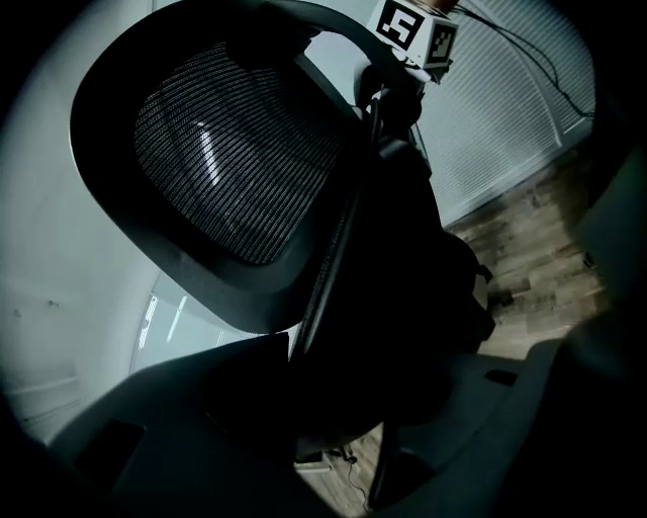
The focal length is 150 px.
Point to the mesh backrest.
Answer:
[232, 153]

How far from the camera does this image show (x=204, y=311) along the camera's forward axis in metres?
1.407
